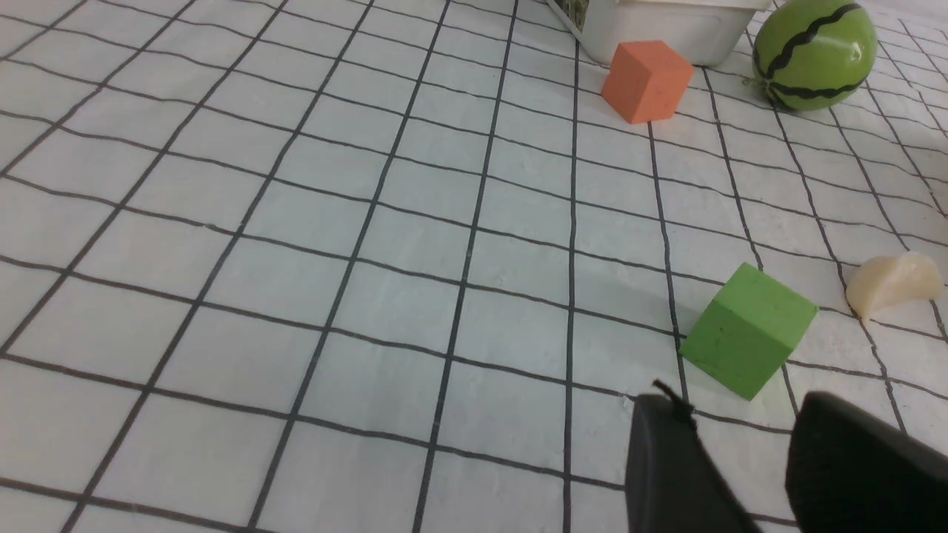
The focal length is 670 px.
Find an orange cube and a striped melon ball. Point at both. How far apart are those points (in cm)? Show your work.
Orange cube: at (646, 80), depth ≈ 39.0 cm
Striped melon ball: at (815, 53), depth ≈ 42.1 cm
Offset across the image ≈ 11.6 cm
Depth offset = 42.1 − 39.0 = 3.1 cm
Total distance = √(offset across the image² + depth offset²) = √(11.6² + 3.1²) = 12.0 cm
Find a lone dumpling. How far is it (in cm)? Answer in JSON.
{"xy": [892, 280], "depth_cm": 33.0}
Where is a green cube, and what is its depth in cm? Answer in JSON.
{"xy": [748, 329], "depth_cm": 25.3}
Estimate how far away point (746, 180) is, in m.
0.40
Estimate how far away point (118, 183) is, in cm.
28.7
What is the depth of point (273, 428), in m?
0.22
